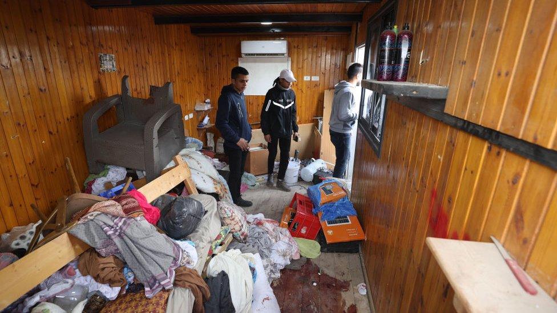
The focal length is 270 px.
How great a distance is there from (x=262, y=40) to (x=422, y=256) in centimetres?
507

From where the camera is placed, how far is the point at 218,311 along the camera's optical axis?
1.71 m

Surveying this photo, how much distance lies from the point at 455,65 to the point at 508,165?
18.6 inches

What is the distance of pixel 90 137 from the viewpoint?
8.08 ft

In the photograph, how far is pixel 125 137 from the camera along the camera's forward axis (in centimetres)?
252

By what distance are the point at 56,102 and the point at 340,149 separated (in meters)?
3.03

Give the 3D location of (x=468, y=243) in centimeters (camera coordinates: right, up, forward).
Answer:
(51, -23, 73)

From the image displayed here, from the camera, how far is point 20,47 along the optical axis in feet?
6.47

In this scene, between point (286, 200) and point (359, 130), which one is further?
point (286, 200)

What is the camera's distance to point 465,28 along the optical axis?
99cm

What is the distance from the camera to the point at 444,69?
3.69 ft

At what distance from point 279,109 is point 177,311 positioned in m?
2.75

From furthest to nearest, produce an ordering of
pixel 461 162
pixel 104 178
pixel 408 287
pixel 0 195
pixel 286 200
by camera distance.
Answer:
pixel 286 200, pixel 104 178, pixel 0 195, pixel 408 287, pixel 461 162

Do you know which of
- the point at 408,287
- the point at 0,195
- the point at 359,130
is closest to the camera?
the point at 408,287

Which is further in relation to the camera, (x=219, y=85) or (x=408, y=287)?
(x=219, y=85)

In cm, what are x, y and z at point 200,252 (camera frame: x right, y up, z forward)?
(-54, -66, 188)

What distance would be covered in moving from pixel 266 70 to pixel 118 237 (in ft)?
15.2

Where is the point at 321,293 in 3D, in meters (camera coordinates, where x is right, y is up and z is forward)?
(0.35, -1.12, 2.23)

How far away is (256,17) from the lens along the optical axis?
3727mm

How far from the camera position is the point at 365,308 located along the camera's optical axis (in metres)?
2.10

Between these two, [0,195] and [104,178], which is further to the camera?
[104,178]

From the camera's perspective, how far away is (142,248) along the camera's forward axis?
1525mm

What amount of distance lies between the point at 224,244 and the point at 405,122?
1.61 metres
